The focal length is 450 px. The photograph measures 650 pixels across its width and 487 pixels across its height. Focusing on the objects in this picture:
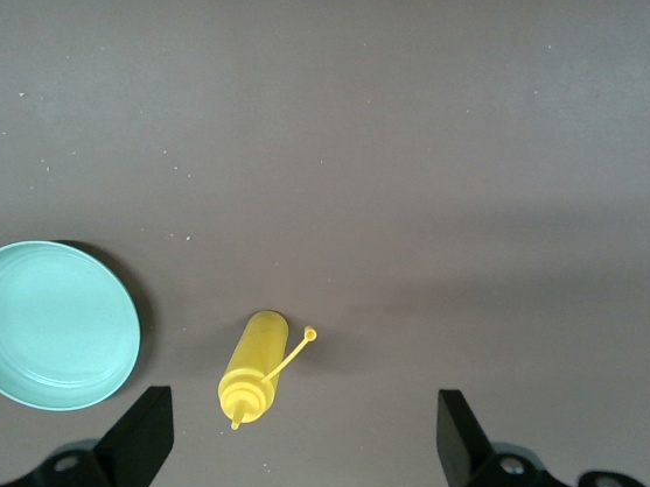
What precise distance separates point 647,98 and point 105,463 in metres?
0.550

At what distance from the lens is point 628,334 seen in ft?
1.657

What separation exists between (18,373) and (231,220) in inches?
12.19

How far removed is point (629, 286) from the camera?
492mm

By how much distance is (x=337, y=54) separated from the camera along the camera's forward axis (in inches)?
17.71

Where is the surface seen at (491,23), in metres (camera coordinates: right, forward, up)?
(0.167, 0.438, 0.220)

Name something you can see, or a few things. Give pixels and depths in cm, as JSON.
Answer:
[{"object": "bottle", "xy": [256, 378], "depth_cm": 38.6}]

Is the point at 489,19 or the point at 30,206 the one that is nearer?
the point at 489,19

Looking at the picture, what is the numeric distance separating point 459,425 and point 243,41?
16.98 inches

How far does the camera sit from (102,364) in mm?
528

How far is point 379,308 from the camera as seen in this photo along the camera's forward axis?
1.663 ft

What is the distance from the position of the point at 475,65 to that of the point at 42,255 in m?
0.502

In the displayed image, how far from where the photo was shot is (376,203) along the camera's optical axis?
48.2cm

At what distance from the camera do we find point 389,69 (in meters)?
0.451

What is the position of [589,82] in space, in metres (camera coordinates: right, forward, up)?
(0.271, 0.446, 0.165)

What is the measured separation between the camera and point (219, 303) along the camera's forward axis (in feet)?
1.689

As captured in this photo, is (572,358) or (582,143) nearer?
(582,143)
